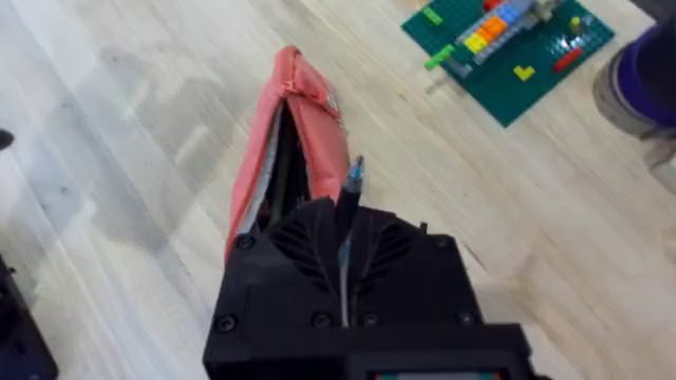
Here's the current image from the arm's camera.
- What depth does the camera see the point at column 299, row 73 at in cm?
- 32.7 cm
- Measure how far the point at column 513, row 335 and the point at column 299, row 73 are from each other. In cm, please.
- 27.5 cm
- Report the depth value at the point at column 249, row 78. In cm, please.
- 43.3 cm
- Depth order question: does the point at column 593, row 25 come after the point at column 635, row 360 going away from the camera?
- yes
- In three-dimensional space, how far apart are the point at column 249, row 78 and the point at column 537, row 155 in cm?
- 31.5 cm
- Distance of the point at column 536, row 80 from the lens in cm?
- 39.9 cm
